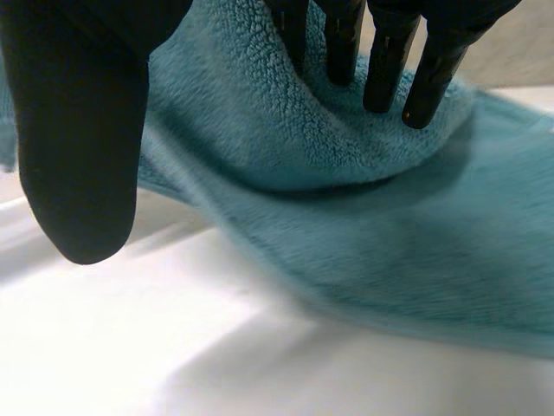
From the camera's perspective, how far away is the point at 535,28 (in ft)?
1.679

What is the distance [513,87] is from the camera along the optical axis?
0.558m

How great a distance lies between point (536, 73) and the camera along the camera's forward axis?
0.531m

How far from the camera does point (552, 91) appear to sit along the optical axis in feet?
1.618
